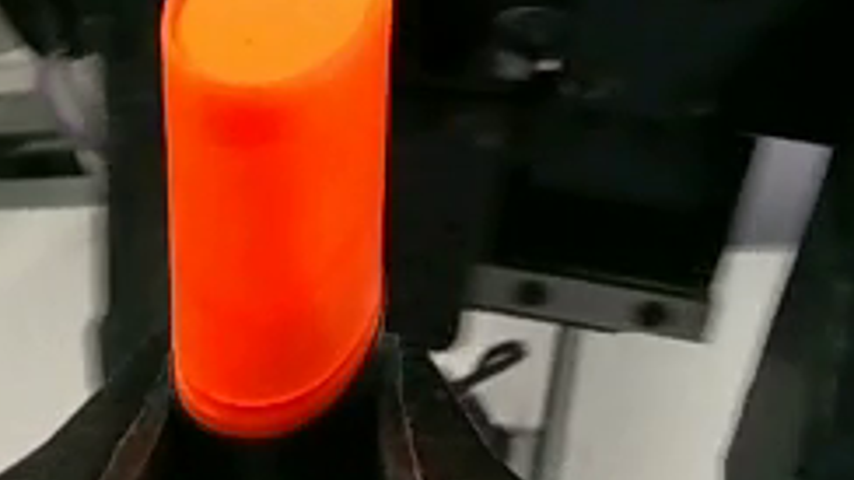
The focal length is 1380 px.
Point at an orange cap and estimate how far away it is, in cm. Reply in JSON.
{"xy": [281, 8], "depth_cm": 10.5}
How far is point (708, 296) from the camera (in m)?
0.220
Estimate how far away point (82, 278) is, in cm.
95.5
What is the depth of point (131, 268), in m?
0.191
